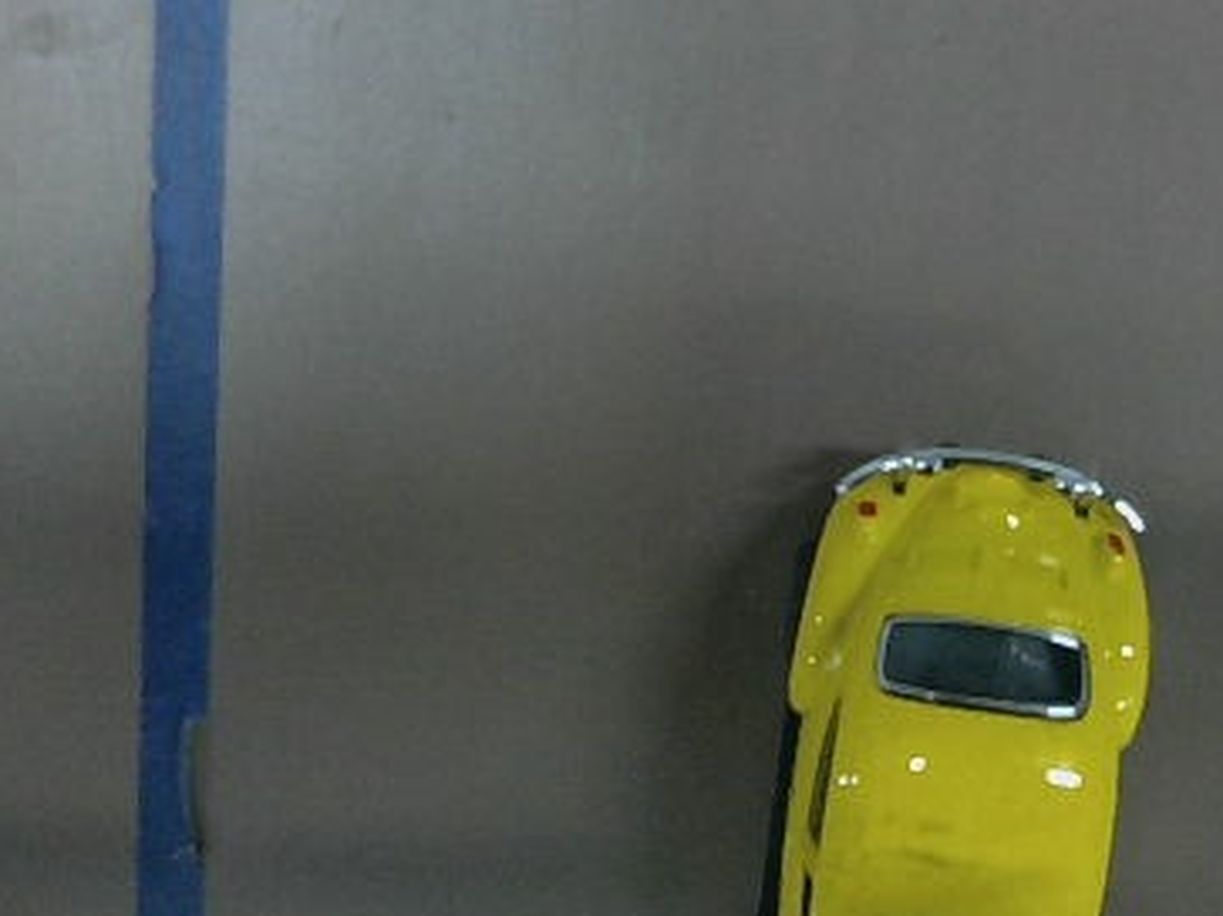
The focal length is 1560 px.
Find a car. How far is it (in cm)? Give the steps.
Location: (971, 631)
Edge pixels: (777, 813), (1107, 862)
Apparent size = √((1107 − 777)² + (862 − 813)²) = 334 px
Real size ≈ 4.1 cm
Depth = focal length × real size ÷ apparent size = 1560 × 4.1 ÷ 334 = 19.1 cm
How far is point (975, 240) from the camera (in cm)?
21.0
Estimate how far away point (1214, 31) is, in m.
0.20
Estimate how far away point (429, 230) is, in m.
0.21
